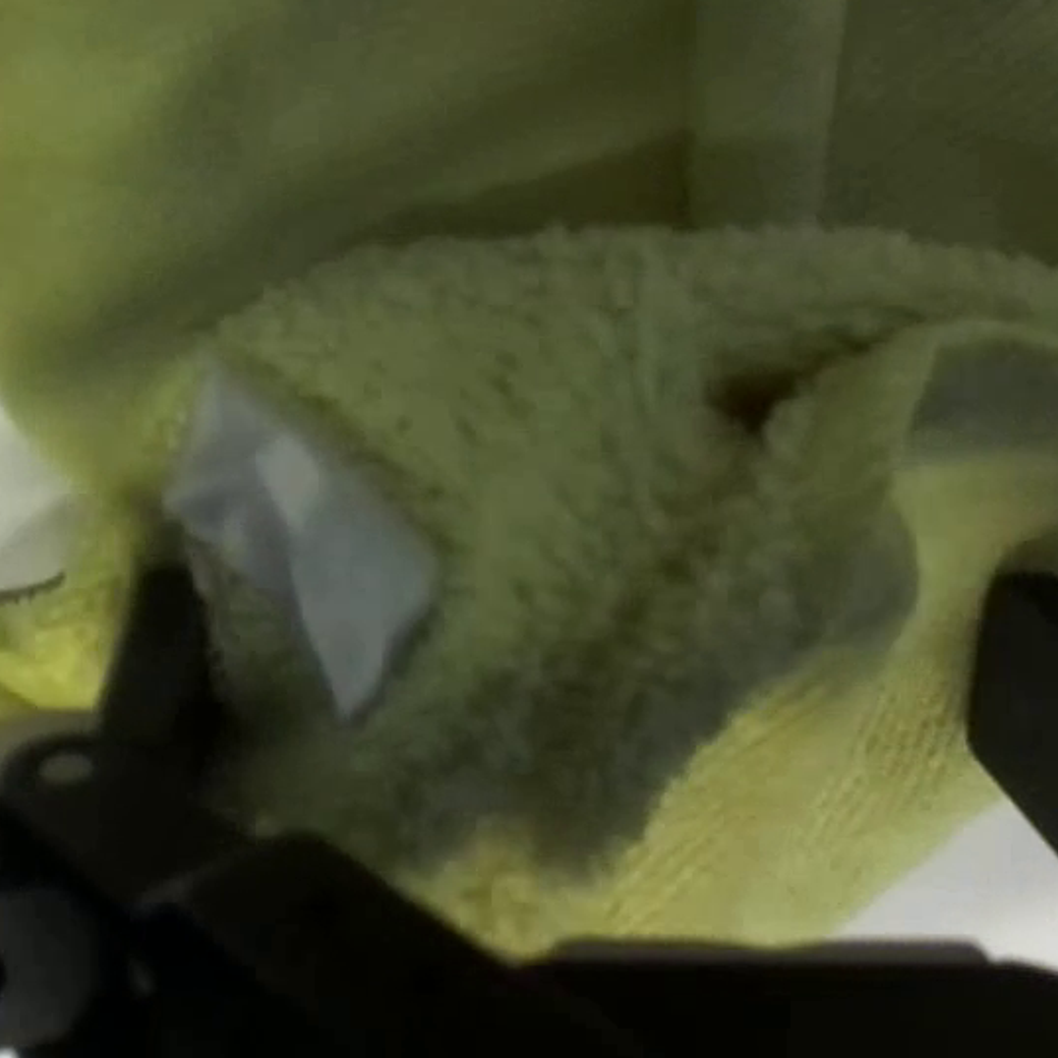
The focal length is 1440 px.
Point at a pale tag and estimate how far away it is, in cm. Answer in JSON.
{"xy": [327, 555], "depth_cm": 13.7}
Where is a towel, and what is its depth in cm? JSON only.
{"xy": [319, 4], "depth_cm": 13.9}
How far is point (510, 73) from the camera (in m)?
0.142
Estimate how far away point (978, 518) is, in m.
0.145
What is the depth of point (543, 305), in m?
0.134
